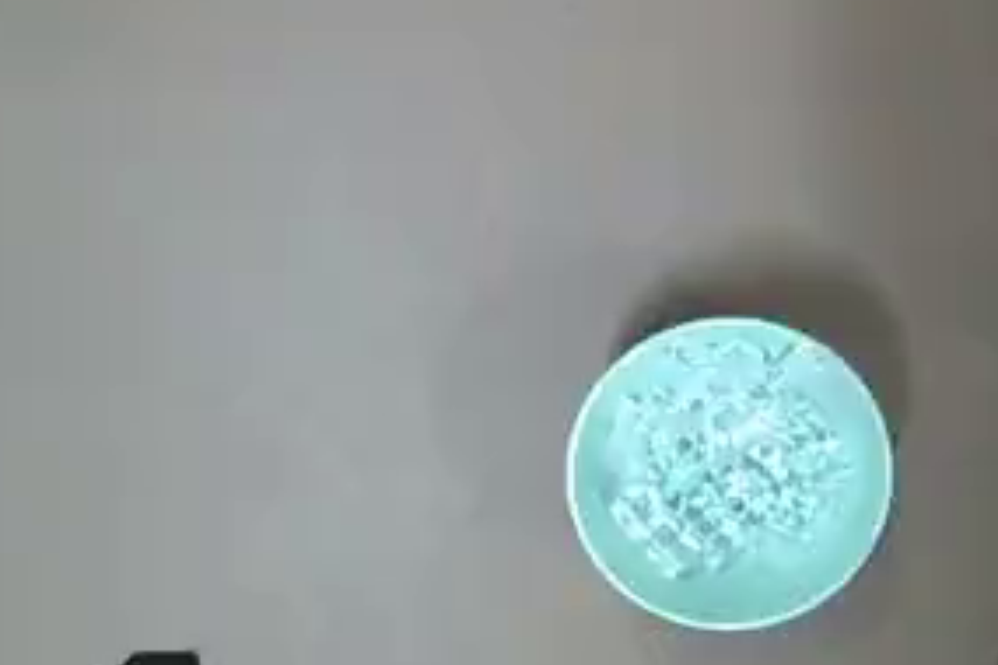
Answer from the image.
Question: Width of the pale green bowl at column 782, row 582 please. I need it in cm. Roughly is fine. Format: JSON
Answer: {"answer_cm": 14}

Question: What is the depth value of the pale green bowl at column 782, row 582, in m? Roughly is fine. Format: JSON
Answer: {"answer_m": 0.59}

